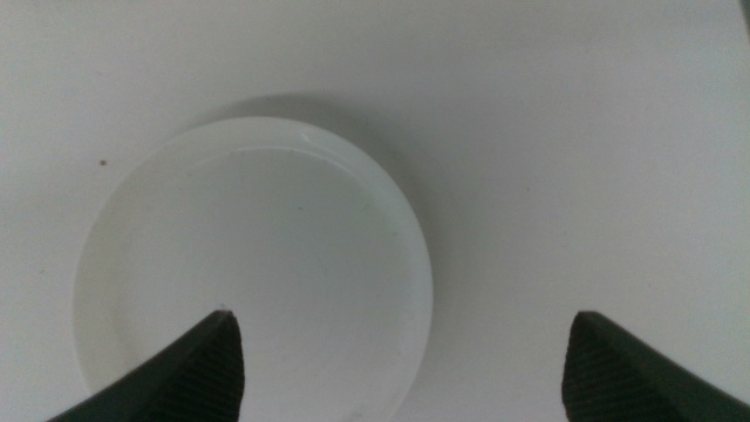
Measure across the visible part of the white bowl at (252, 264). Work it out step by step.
Actual span ≈ 18.8 cm
Opposite edges: (89, 236), (432, 303)
Span in the image = √((432 − 89)² + (303 − 236)²) = 349 px
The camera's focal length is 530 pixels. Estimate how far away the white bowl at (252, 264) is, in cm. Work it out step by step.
Distance = focal length × actual span / span in the image = 530 × 18.8 / 349 = 28.6 cm
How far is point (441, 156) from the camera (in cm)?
29.2
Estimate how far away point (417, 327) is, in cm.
27.7
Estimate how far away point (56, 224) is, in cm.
30.1
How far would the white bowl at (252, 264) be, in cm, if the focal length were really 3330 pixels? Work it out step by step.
Distance = focal length × actual span / span in the image = 3330 × 18.8 / 349 = 179.4 cm
